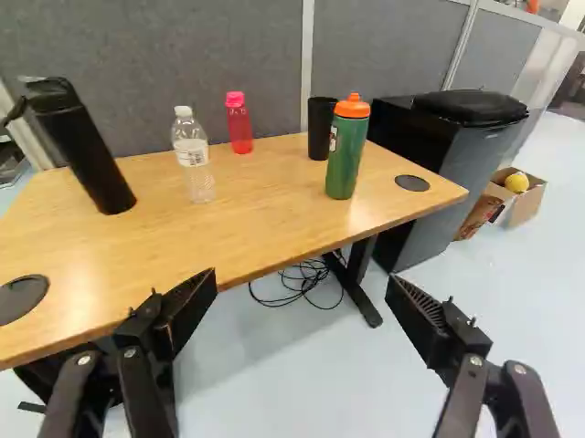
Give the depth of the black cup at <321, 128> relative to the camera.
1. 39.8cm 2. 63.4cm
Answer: 2
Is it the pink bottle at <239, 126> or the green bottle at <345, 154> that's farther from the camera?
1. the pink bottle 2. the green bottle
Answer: 1
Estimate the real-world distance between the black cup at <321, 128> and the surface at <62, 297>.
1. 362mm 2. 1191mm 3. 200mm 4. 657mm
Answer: 4
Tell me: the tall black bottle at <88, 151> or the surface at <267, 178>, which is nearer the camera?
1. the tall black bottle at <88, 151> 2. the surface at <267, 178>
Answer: 1
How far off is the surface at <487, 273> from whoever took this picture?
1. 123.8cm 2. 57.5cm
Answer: 1
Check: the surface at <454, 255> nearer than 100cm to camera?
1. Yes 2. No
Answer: 2
